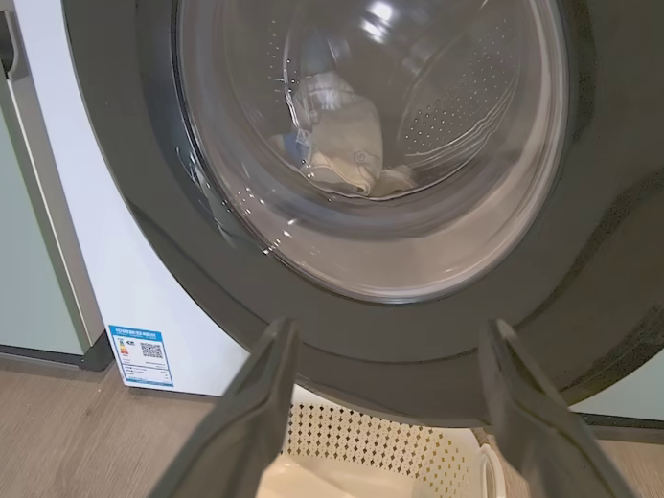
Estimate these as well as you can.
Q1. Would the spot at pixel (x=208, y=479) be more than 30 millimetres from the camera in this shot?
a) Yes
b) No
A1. a

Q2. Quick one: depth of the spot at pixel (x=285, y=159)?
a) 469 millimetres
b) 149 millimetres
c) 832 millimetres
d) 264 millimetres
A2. a

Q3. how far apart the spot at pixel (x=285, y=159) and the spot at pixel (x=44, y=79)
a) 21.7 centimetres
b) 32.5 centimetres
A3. a

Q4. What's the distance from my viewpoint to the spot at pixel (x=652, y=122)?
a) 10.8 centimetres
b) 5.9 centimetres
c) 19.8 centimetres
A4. c

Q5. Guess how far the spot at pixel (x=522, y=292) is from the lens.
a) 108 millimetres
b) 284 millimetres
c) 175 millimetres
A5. b

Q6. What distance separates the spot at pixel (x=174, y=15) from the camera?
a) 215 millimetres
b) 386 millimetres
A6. b

